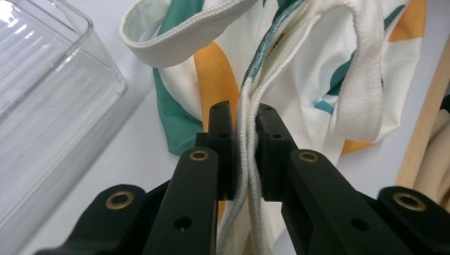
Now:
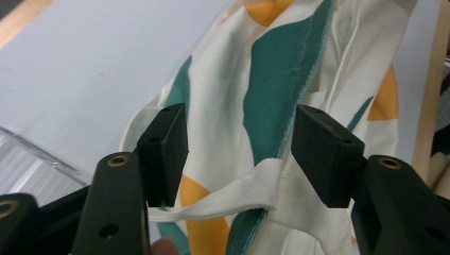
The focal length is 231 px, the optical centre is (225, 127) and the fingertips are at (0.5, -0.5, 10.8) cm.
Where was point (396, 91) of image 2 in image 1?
[425, 12]
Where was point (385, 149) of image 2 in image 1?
[406, 66]
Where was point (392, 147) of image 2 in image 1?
[413, 64]
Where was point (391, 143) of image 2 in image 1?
[412, 61]
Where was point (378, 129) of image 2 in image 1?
[400, 48]
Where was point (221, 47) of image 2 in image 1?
out of view
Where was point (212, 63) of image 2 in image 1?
out of view
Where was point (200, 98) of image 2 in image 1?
out of view
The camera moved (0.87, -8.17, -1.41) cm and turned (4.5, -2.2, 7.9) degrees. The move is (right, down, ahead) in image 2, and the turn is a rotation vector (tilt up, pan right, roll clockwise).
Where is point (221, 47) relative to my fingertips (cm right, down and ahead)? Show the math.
Same point in image 1: out of view, so can't triangulate
Depth by eye ~ 21.2 cm
Right of the camera = (x - centre x) * depth / focal length = (221 - 225) * 21.2 / 231 = -0.4 cm
Down from the camera = (y - centre y) * depth / focal length = (47 - 127) * 21.2 / 231 = -7.3 cm
From the fingertips = (right, down, depth) - fingertips = (-0.4, -7.3, 21.2) - (0.5, -0.5, 10.8) = (-0.9, -6.8, 10.4) cm
Between the fingers? no
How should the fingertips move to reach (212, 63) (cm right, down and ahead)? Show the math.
Same point in image 1: out of view, so can't triangulate
Depth by eye ~ 20.3 cm
Right of the camera = (x - centre x) * depth / focal length = (212 - 225) * 20.3 / 231 = -1.1 cm
Down from the camera = (y - centre y) * depth / focal length = (63 - 127) * 20.3 / 231 = -5.6 cm
From the fingertips = (right, down, depth) - fingertips = (-1.1, -5.6, 20.3) - (0.5, -0.5, 10.8) = (-1.6, -5.1, 9.5) cm
Between the fingers? no
